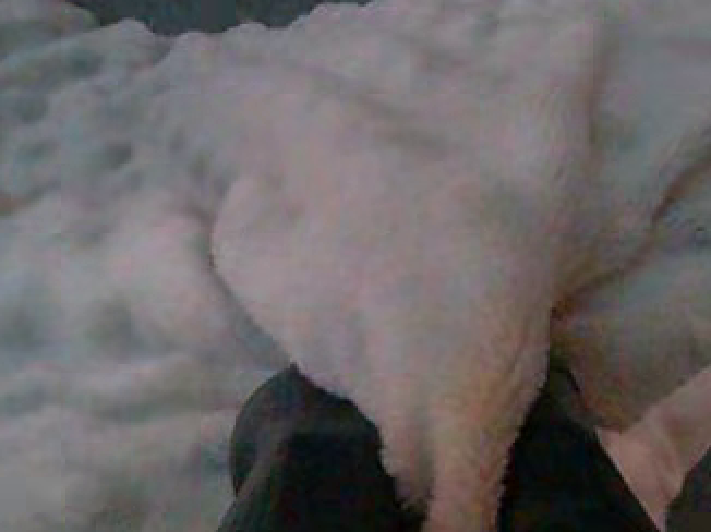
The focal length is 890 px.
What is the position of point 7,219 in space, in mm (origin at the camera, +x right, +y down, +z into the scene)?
(-57, -8, 144)

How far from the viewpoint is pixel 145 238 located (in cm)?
12.7

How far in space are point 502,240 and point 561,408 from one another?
16 millimetres

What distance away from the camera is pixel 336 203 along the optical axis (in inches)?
3.65

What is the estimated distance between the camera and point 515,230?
0.08m

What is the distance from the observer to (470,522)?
6.6cm

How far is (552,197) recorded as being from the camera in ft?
0.30

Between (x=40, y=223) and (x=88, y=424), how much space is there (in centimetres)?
4.9

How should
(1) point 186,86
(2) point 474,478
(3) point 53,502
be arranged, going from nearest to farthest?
(2) point 474,478
(3) point 53,502
(1) point 186,86

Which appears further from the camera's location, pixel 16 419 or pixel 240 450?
pixel 16 419

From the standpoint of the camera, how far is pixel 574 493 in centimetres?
6.4

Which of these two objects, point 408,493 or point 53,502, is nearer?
point 408,493

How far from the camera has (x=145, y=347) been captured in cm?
11.3

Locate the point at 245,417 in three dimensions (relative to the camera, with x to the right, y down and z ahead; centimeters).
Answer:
(-1.0, 1.4, 7.9)

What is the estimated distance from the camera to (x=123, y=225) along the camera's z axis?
13.3 cm

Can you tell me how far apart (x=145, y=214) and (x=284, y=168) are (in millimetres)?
33

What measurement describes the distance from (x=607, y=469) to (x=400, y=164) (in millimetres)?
41

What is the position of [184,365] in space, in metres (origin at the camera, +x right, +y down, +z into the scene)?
(-0.021, 0.012, 0.108)

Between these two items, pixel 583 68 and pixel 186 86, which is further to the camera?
pixel 186 86

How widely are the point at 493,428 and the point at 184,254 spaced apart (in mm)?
62

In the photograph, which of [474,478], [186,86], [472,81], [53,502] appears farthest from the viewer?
[186,86]

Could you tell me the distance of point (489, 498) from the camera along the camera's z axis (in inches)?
2.63

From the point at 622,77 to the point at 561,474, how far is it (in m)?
0.07
